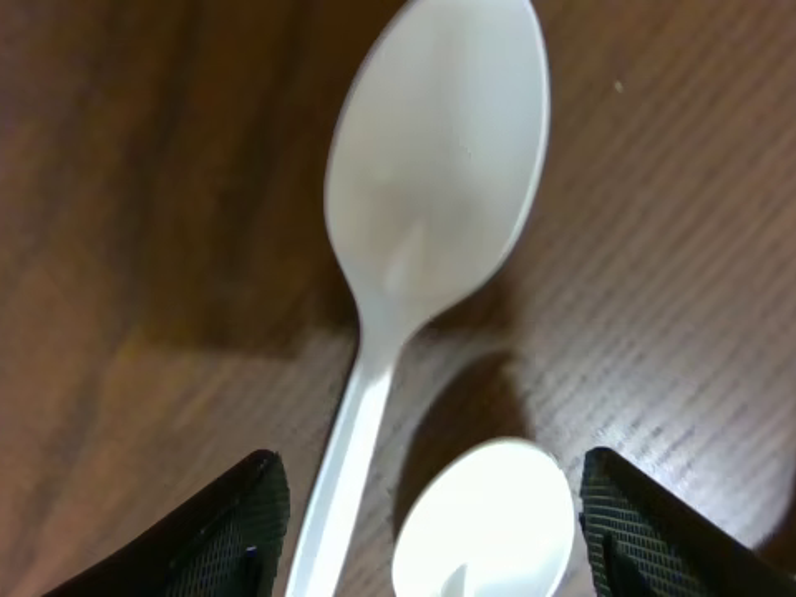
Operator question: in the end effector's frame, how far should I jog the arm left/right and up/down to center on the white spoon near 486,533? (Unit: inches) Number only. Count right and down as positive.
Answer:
0.6, 1.2
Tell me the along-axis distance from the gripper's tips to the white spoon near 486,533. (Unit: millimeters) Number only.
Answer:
18
